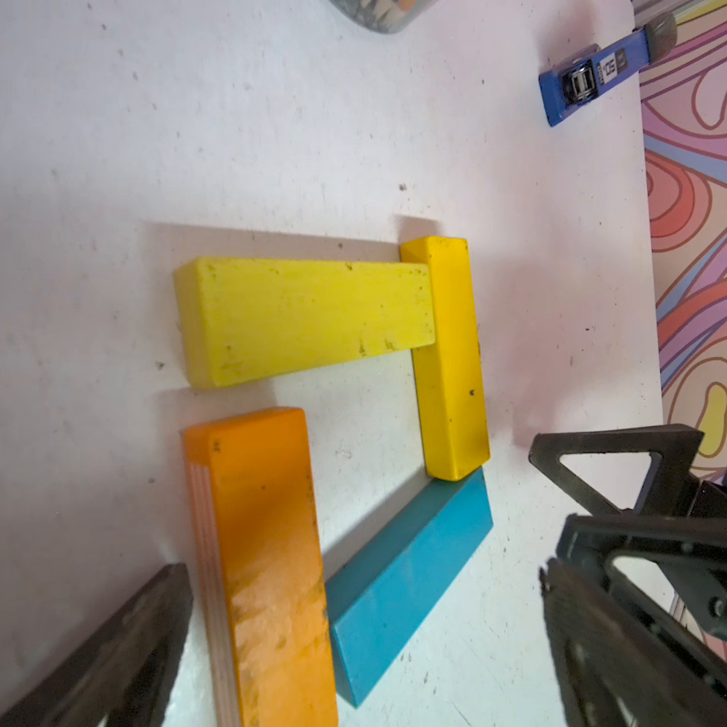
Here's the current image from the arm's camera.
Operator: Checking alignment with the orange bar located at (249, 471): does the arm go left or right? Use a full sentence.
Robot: To reach the orange bar, the hand has to go left.
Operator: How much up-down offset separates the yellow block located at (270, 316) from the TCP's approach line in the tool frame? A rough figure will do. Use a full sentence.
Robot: Looking through the wrist camera, the vertical separation between the gripper's forward line and the yellow block located at (270, 316) is 5 cm up.
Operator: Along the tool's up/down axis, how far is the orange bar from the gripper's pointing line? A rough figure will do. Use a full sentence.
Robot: From the hand camera's perspective, the orange bar is offset from the gripper centerline by 2 cm up.
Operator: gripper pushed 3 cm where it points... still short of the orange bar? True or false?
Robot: false
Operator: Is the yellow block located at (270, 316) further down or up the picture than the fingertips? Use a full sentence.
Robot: The yellow block located at (270, 316) is further up in the picture.
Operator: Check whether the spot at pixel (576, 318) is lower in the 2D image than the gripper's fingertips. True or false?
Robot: False.
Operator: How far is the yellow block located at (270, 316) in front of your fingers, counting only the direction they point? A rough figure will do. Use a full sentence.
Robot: In the gripper's forward direction, the gap from the tips to the yellow block located at (270, 316) measures 3 cm.
